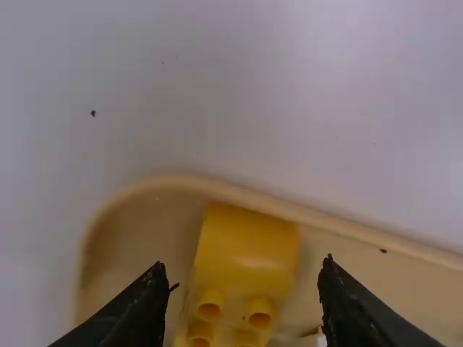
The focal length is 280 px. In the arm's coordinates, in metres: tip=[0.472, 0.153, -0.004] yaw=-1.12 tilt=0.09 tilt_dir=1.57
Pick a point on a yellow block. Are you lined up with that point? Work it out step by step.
Yellow block: pixel (247, 249)
Spot straight below the gripper: (239, 278)
Gap right in the picture ≈ 0.004 m
Gap up in the picture ≈ 0.017 m
Picture right, in the arm's axes = (cos(yaw), sin(yaw)) = (cos(-1.12), sin(-1.12)) = (0.436, -0.900)
Picture up, in the arm's axes = (-sin(yaw), cos(yaw)) = (0.900, 0.436)
Move = gap right × picture right + gap up × picture up = 0.004 × (0.436, -0.900) + 0.017 × (0.900, 0.436) = (0.017, 0.004) m
Goal = tip + move = (0.472, 0.153) + (0.017, 0.004) = (0.489, 0.157) m
Length of the move = √(0.017² + 0.004²) = 0.017 m
Lined up (within 0.02 m)? 0.017 < 0.02, so yes
